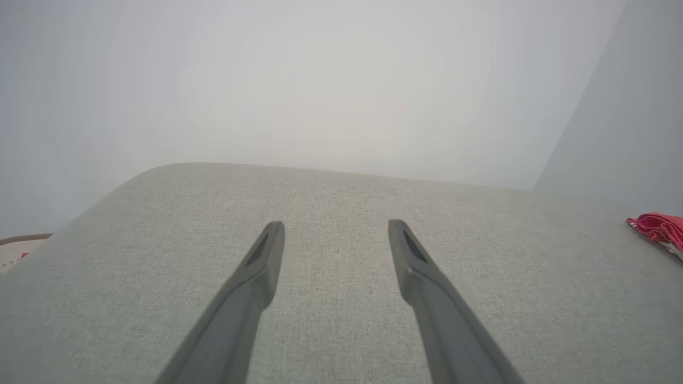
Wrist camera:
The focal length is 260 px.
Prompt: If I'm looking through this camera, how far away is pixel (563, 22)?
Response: 57.0cm

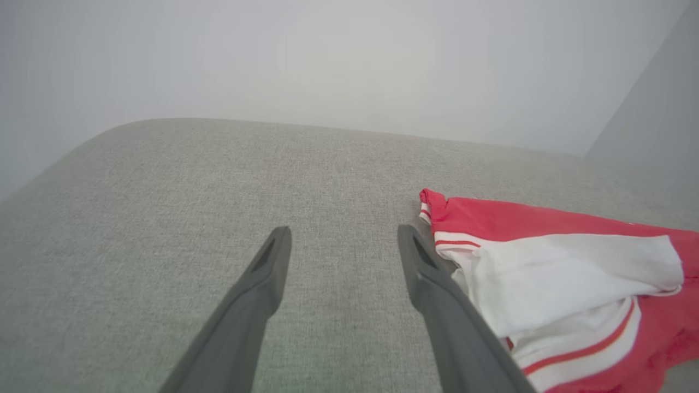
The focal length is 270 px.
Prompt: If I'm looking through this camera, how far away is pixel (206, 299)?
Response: 16.3cm

